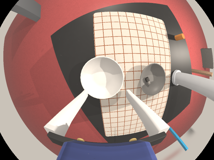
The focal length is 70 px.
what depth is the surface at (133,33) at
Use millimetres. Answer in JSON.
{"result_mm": 263}

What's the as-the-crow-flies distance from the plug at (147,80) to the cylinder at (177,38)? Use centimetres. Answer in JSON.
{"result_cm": 33.7}

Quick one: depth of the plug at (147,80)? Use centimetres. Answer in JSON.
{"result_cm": 28.7}

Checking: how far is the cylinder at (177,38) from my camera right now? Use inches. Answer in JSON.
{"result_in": 9.0}

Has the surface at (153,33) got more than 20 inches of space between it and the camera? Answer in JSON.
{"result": false}

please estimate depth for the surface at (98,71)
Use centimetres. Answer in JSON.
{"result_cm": 29.3}

